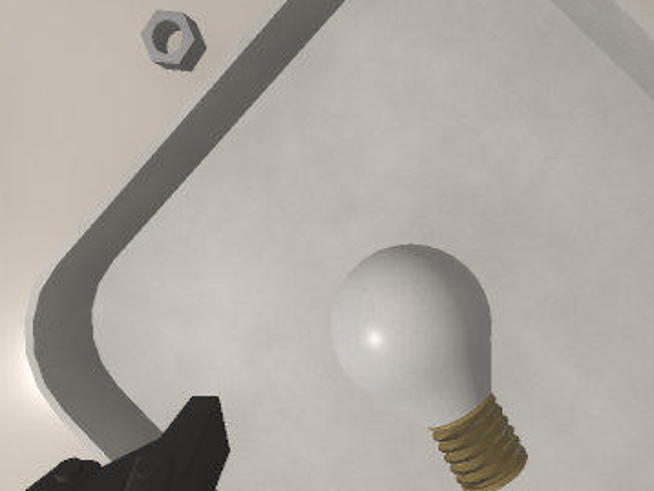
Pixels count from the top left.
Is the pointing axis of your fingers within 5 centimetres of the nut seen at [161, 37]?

no

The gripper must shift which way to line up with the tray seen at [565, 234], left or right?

right

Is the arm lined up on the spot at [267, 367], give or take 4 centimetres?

no

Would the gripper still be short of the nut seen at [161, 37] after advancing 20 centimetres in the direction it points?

no

